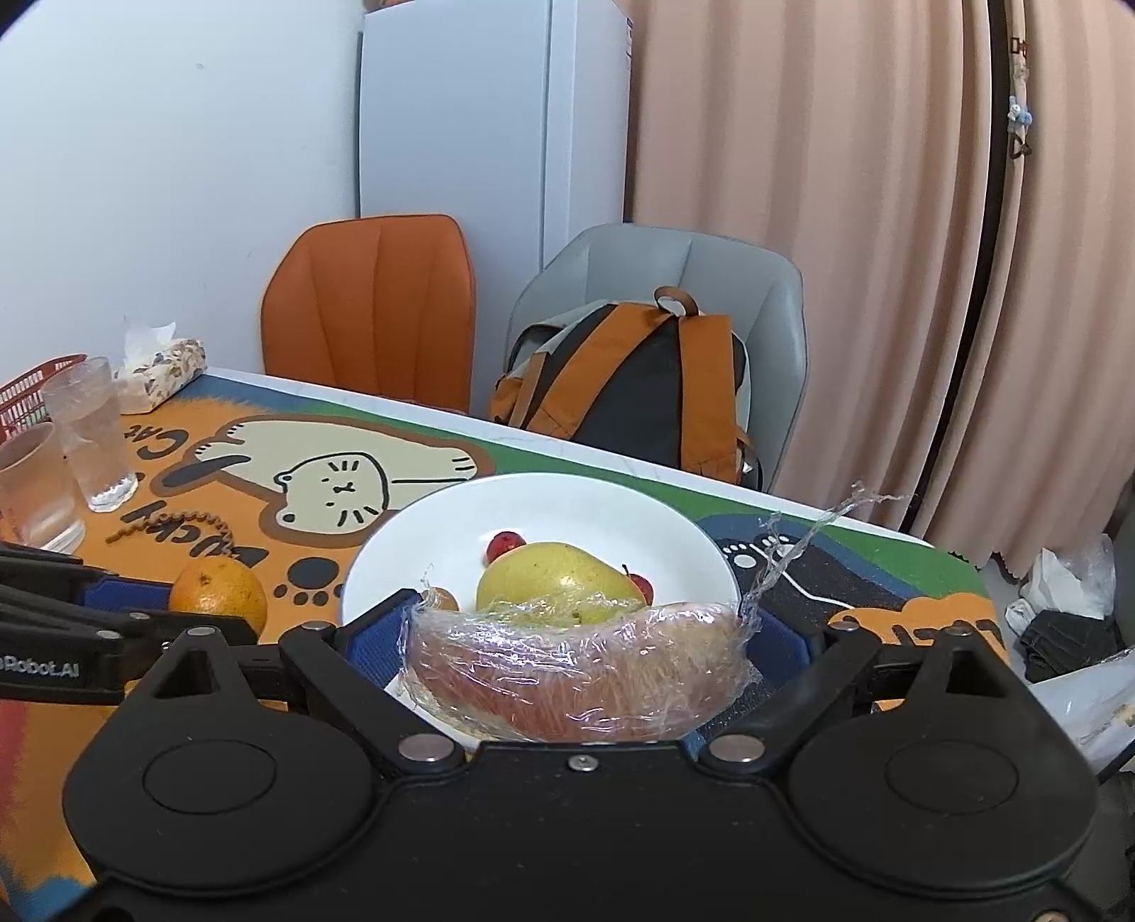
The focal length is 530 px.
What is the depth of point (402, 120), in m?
0.94
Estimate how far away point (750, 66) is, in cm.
101.8
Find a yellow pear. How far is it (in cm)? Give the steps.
Position in the image: (557, 577)
Opposite edges: (481, 576), (640, 592)
Size in pixels = √((640 − 481)² + (592 − 576)²) = 160 px
True size ≈ 7.7 cm
Distance from the camera = focal length × true size ÷ size in pixels = 530 × 7.7 ÷ 160 = 25.5 cm
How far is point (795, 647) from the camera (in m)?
0.10
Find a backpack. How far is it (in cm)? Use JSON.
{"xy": [644, 382], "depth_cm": 67.1}
